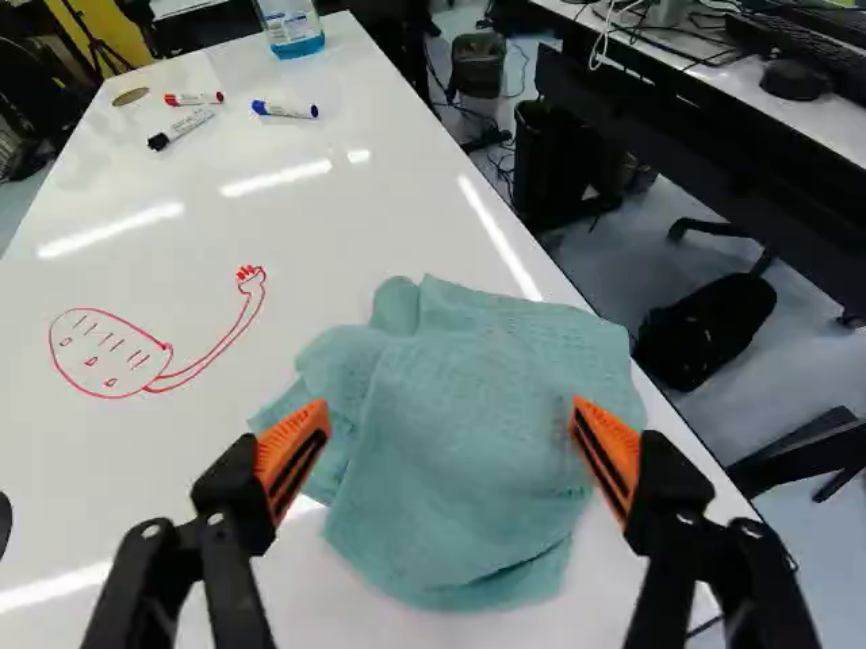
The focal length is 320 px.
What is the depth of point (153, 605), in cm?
9.0
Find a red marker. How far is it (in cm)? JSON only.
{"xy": [203, 98], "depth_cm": 54.7}
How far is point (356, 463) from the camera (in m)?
0.19
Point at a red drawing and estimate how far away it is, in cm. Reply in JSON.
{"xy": [103, 354], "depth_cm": 27.5}
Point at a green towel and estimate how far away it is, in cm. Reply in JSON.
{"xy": [449, 473], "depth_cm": 16.5}
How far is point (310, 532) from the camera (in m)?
0.19
